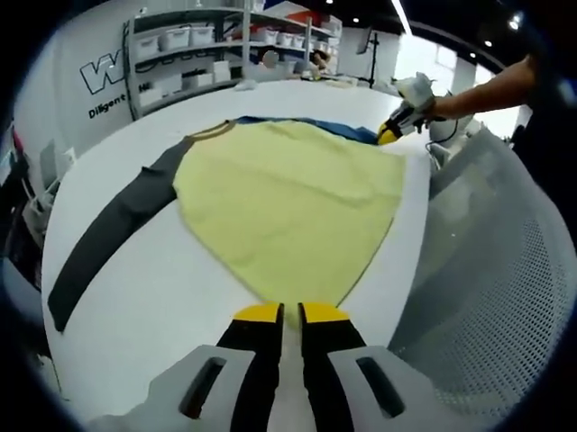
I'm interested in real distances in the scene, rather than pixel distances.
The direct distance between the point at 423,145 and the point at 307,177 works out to 0.437 meters.
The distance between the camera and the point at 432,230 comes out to 0.212 meters.
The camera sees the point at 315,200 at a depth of 0.236 meters.
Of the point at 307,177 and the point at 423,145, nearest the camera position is the point at 307,177.
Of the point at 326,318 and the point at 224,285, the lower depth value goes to the point at 326,318.
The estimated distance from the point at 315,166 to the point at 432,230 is 0.200 meters.
